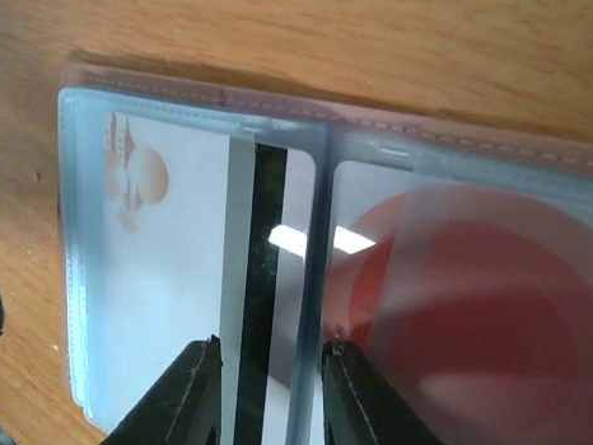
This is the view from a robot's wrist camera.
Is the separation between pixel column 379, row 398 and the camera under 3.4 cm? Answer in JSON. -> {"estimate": false}
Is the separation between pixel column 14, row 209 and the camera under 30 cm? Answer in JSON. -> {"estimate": true}
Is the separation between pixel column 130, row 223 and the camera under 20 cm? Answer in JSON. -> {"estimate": true}
